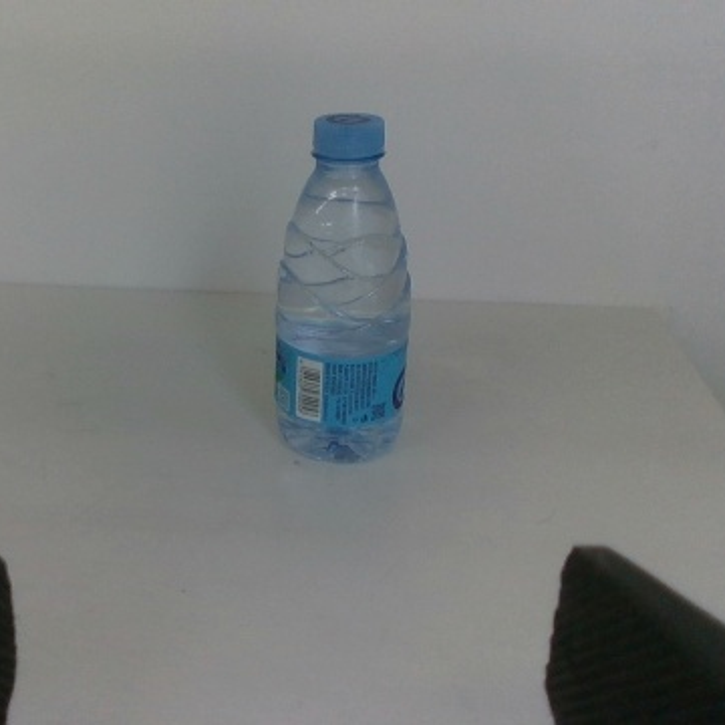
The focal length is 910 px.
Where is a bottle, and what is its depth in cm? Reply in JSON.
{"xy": [345, 278], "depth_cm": 41.0}
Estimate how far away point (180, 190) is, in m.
0.63
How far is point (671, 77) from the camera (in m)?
0.56
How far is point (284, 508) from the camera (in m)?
0.42
